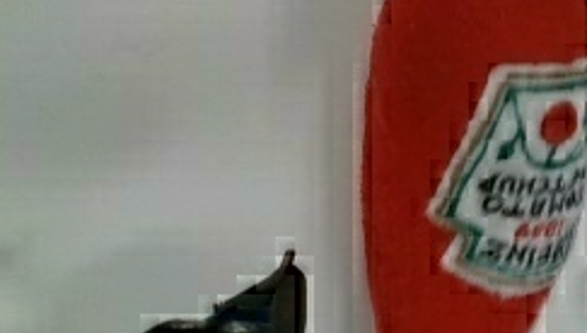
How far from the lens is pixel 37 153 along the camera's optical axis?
8.75 inches

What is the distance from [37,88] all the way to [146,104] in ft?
0.10

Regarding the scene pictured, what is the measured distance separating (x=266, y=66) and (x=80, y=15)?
5.4cm

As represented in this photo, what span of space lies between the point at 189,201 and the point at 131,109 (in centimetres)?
3.2

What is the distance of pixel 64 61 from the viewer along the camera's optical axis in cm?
21.6

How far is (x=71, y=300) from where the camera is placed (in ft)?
0.76

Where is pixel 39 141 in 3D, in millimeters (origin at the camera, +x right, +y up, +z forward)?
(-73, 7, 221)

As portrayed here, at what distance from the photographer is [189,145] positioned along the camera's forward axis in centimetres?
22.3

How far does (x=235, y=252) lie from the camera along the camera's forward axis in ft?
0.74

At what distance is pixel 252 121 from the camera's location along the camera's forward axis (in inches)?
8.68

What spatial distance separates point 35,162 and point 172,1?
0.06 m

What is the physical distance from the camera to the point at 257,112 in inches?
8.66

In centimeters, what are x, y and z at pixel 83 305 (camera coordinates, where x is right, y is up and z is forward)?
(-6.3, -4.2, 23.0)

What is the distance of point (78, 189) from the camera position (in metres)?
0.23

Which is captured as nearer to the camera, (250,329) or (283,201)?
(250,329)

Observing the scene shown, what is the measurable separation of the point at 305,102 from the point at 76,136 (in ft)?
0.22

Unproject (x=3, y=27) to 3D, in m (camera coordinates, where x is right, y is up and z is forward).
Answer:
(-0.081, 0.039, 0.212)

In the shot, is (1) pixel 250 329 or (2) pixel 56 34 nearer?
(1) pixel 250 329

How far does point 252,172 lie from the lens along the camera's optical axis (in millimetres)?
222

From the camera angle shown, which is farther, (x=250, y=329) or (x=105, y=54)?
(x=105, y=54)

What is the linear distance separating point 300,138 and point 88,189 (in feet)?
0.21
